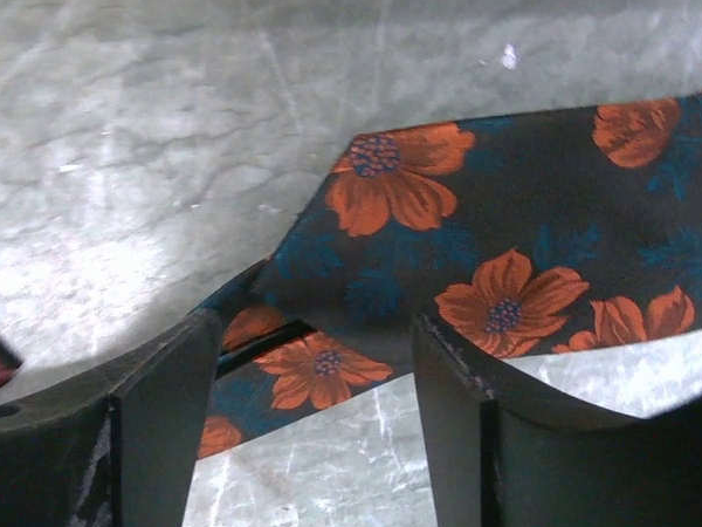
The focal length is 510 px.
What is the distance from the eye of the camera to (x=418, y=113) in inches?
6.07

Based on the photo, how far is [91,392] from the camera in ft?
0.27

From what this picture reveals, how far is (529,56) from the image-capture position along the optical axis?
6.04 inches

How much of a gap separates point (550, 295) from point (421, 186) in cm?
5.1

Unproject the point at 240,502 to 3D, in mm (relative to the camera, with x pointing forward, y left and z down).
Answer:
(203, 45, 96)

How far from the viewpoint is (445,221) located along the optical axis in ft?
0.48

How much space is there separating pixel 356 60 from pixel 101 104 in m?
0.07

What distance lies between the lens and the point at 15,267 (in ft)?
0.49

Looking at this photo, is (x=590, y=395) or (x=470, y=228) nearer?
(x=470, y=228)

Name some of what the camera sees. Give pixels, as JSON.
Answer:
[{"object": "flower tie", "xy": [555, 225]}]

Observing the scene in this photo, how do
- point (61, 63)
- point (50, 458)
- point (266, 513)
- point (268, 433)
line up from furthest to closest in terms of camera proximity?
1. point (266, 513)
2. point (268, 433)
3. point (61, 63)
4. point (50, 458)

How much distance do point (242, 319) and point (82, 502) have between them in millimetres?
100

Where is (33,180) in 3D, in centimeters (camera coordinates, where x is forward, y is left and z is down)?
(14.2, 9.2, -2.4)

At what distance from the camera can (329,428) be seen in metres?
0.20

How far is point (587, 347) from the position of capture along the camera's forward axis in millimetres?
160

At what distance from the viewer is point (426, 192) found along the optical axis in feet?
0.47

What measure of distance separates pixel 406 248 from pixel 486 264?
2.4 cm

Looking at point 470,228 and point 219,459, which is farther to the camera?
point 219,459
